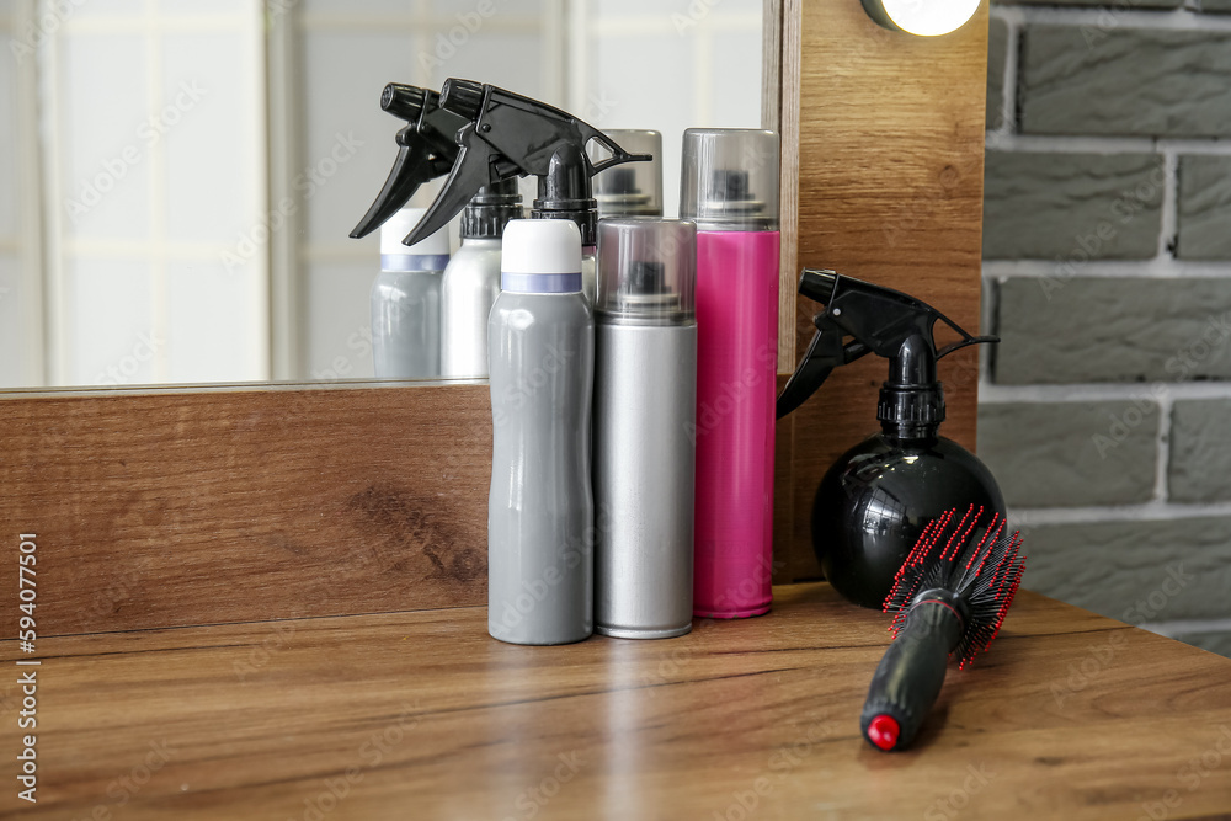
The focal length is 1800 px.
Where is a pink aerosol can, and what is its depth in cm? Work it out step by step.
Location: (735, 364)
Edge pixels: (731, 132), (735, 616)
Apparent span = √((735 - 731)² + (616 - 132)²) = 484 px
Actual span ≈ 24.2 cm
Depth = focal length · actual span / apparent span = 1800 · 24.2 / 484 = 90.0 cm
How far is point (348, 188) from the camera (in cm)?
92.5
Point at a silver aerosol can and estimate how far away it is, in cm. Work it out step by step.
Location: (539, 441)
Edge pixels: (539, 640), (543, 219)
Apparent span = √((543 - 539)² + (640 - 219)²) = 421 px
Actual span ≈ 19.9 cm
Depth = focal length · actual span / apparent span = 1800 · 19.9 / 421 = 85.1 cm
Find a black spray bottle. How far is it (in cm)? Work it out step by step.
Location: (902, 447)
Edge pixels: (873, 284), (883, 602)
Apparent span = √((883 - 873)² + (602 - 284)²) = 318 px
Actual span ≈ 16.1 cm
Depth = focal length · actual span / apparent span = 1800 · 16.1 / 318 = 91.1 cm
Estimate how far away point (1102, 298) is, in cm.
115.3
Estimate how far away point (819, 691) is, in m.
0.820
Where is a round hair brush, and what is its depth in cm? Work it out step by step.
Location: (941, 618)
Edge pixels: (874, 746), (992, 515)
Apparent span = √((992 - 874)² + (746 - 515)²) = 259 px
Actual span ≈ 12.3 cm
Depth = focal length · actual span / apparent span = 1800 · 12.3 / 259 = 85.5 cm
